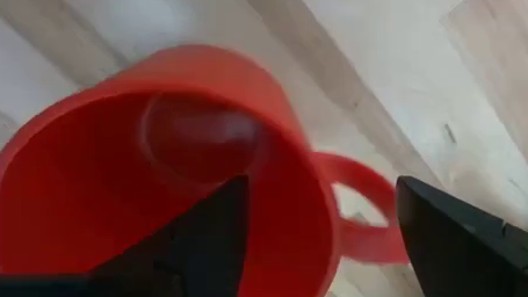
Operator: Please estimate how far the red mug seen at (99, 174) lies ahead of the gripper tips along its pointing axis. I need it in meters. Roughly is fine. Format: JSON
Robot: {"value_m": 0.04}
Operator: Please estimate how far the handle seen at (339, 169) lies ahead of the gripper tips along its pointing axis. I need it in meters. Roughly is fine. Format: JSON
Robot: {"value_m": 0.06}
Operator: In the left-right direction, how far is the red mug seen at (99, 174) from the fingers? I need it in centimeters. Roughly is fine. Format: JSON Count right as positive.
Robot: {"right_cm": -9}
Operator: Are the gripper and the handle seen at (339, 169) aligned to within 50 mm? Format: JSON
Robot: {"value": true}
